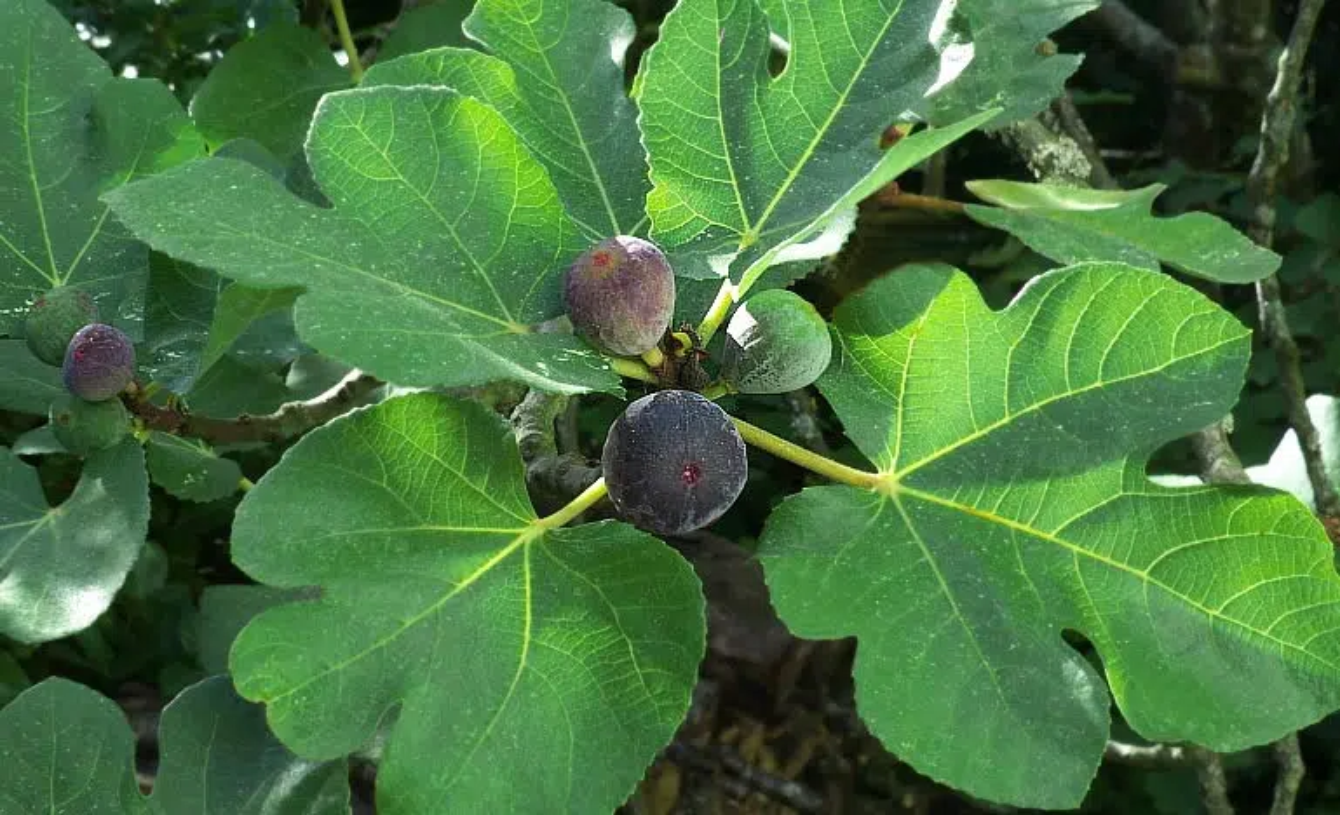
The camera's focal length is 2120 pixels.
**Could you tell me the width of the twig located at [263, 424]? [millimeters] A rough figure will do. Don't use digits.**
ten millimetres

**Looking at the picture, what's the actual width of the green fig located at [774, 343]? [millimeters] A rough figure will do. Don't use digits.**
thirty-two millimetres

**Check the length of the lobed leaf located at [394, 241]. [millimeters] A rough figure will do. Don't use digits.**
one hundred sixty-three millimetres

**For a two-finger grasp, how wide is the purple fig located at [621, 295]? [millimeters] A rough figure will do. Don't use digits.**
thirty-six millimetres

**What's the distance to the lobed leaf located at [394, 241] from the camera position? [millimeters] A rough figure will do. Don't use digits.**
six hundred forty-eight millimetres

